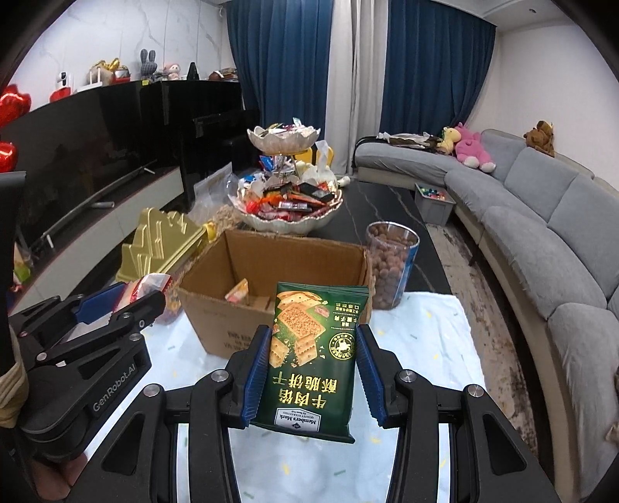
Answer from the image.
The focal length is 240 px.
How much deeper does pixel <488, 106> sit in the image than pixel <376, 246> in feet? Answer in a sentence. -> My estimate is 4.3 feet.
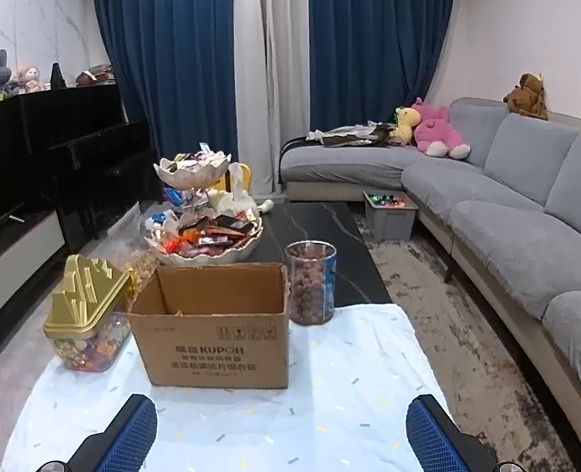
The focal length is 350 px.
How much deeper does pixel <249, 129> sit in the image than pixel <269, 374> in feet? Answer in a sentence. -> My estimate is 7.3 feet.
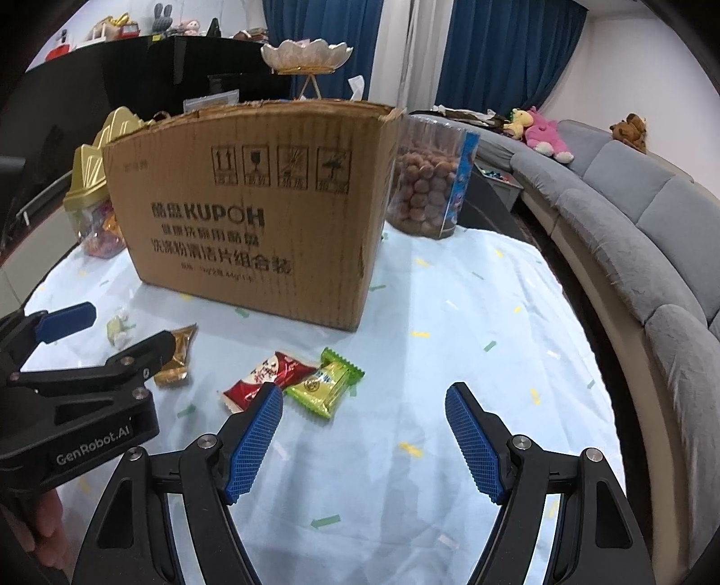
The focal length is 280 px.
How much deeper does pixel <186, 312> sit in the image than pixel <357, 228> in feet? Answer in a sentence. -> My estimate is 0.2 feet.
